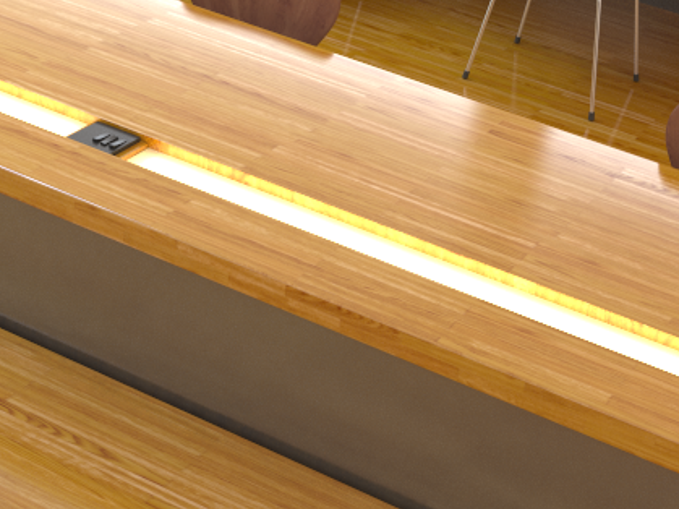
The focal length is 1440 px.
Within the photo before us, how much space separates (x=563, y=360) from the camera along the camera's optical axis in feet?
6.53

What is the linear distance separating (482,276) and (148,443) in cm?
58

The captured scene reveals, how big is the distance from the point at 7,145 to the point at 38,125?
0.41ft

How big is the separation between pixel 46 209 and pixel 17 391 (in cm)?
30

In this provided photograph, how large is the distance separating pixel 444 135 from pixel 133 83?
565 millimetres

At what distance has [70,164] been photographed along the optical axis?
2.35 meters

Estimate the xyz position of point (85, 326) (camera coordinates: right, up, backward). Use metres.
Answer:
(-0.42, -0.12, -2.40)

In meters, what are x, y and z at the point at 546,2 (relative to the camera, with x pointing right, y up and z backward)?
(0.70, 0.85, -4.88)

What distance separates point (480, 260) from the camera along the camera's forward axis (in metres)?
2.21

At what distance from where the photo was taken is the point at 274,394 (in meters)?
2.23

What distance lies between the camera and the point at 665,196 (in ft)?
8.01

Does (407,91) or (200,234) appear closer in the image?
(200,234)

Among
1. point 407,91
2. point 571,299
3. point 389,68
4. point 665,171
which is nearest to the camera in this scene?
point 571,299

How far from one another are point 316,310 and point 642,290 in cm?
50

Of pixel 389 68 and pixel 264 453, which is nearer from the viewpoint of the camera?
pixel 264 453

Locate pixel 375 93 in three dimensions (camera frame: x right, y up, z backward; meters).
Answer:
(0.07, 0.30, -2.69)

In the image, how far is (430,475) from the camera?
2126 millimetres

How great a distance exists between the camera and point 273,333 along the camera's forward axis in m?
2.18

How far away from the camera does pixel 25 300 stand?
8.02 feet

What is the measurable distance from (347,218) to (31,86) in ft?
2.15

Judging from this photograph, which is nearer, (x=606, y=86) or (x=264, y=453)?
(x=264, y=453)

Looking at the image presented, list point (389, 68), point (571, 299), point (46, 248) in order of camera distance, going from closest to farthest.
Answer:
point (571, 299) < point (46, 248) < point (389, 68)

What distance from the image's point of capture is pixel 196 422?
90.8 inches
